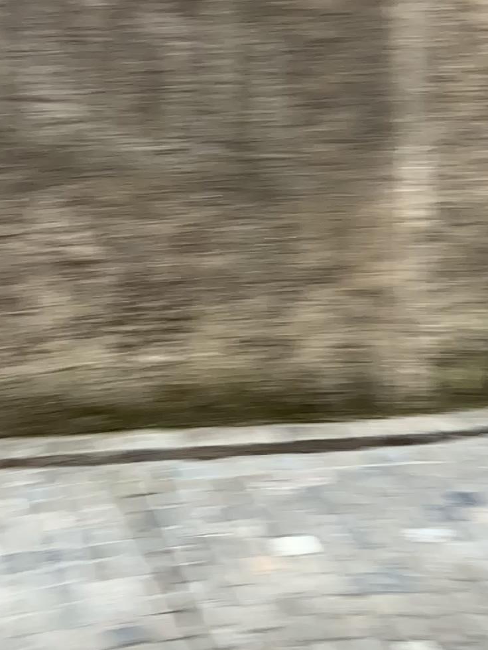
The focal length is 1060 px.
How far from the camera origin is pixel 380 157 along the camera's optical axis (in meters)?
3.42

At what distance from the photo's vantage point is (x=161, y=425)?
3.47 metres

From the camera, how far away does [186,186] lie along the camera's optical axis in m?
3.31

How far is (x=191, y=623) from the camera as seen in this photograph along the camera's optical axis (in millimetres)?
2407

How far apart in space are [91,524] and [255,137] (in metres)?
1.30

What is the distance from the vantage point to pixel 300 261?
3430 millimetres

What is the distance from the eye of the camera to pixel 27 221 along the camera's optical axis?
10.6 ft

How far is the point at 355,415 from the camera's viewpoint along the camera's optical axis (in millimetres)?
3591

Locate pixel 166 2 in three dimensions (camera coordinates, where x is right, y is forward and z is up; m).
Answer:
(-0.23, 3.20, 0.96)

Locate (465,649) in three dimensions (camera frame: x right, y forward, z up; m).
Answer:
(0.49, 2.32, -0.72)

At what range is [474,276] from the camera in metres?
3.60

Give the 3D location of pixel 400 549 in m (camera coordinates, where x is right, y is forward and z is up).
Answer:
(0.41, 2.77, -0.59)

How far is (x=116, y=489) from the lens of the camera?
3070 mm
